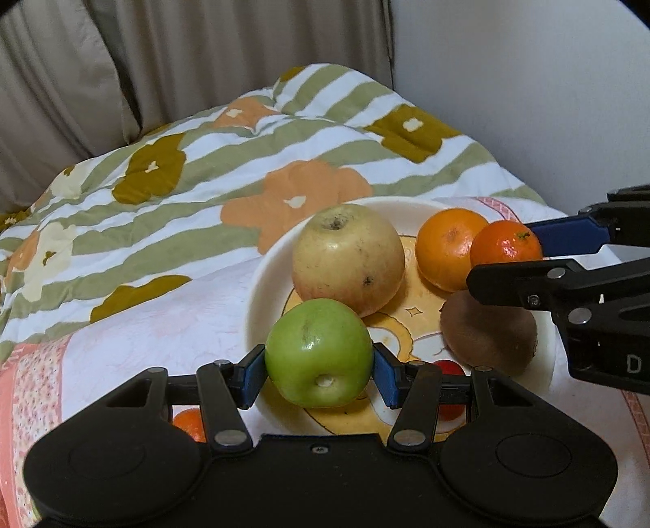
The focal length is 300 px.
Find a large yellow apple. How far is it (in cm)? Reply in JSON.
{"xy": [347, 260], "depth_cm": 16.2}
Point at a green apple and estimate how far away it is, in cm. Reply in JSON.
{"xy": [319, 353], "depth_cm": 12.1}
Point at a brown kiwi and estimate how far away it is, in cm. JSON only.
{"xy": [488, 333], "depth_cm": 14.9}
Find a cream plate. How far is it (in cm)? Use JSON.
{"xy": [260, 280], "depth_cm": 19.6}
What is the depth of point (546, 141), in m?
0.554
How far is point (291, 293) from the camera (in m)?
0.214
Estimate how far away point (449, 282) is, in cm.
18.4
